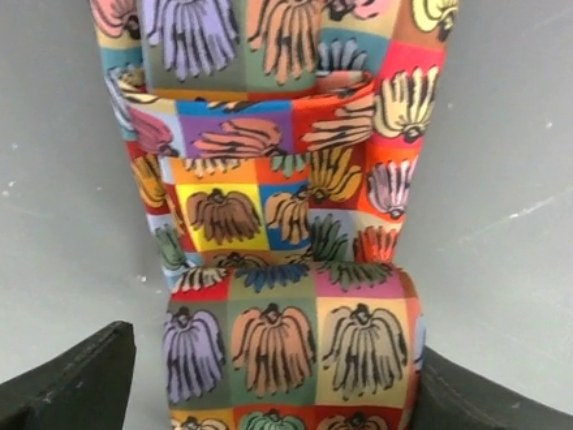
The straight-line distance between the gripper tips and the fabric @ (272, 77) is 3.0 in.
